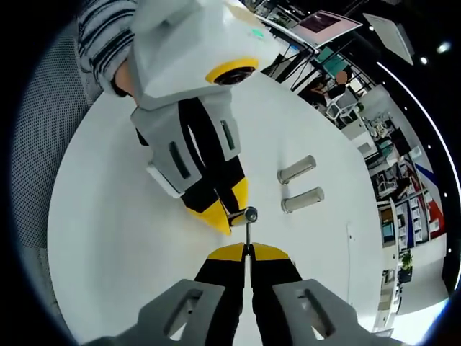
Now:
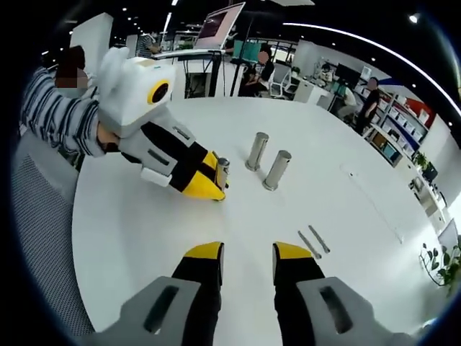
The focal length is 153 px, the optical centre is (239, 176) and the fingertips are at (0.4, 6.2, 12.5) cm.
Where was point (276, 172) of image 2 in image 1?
[301, 201]
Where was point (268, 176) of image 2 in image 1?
[290, 199]
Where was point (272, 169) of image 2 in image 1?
[299, 196]
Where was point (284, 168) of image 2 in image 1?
[310, 203]
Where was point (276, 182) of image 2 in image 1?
[294, 208]
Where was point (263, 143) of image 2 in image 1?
[307, 168]
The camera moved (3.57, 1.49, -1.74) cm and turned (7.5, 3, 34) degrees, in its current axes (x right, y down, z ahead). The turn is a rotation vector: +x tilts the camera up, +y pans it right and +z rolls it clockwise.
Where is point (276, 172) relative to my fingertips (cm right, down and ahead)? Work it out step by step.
Same point in image 1: (301, 201)
Lens distortion: too large to triangulate
Estimated depth ≈ 21.6 cm
Right of the camera = (x − centre x) × depth ÷ focal length = (276 − 239) × 21.6 ÷ 153 = 5.2 cm
Down from the camera = (y − centre y) × depth ÷ focal length = (172 − 176) × 21.6 ÷ 153 = -0.6 cm
From the fingertips = (right, down, depth) − fingertips = (5.2, -0.6, 21.6) − (0.4, 6.2, 12.5) = (4.8, -6.8, 9.1) cm
Is that point where the fingertips would close? no
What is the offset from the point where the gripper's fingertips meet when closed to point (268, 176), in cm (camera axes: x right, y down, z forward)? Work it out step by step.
Same point in image 1: (290, 199)
Lens distortion: too large to triangulate
Estimated depth ≈ 23.1 cm
Right of the camera = (x − centre x) × depth ÷ focal length = (268 − 239) × 23.1 ÷ 153 = 4.4 cm
Down from the camera = (y − centre y) × depth ÷ focal length = (176 − 176) × 23.1 ÷ 153 = 0.0 cm
From the fingertips = (right, down, depth) − fingertips = (4.4, 0.0, 23.1) − (0.4, 6.2, 12.5) = (4.0, -6.2, 10.6) cm
Is that point where the fingertips would close? no
